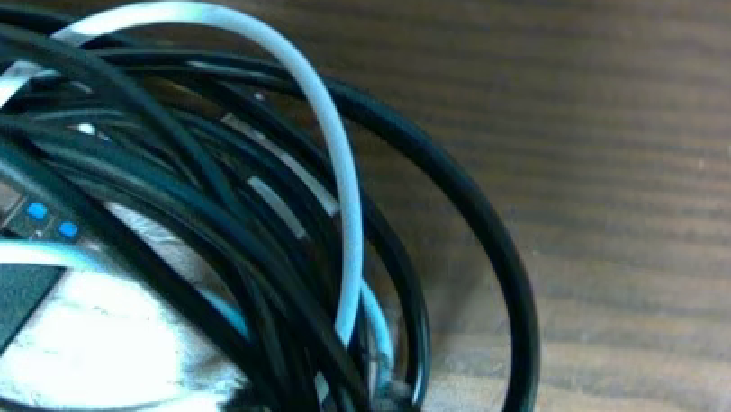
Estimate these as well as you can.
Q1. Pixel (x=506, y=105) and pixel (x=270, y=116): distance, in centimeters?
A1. approx 4.6cm

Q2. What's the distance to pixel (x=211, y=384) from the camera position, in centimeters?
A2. It's 11.5cm away.

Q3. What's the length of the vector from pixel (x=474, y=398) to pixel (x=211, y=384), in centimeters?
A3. Just about 5.5cm.

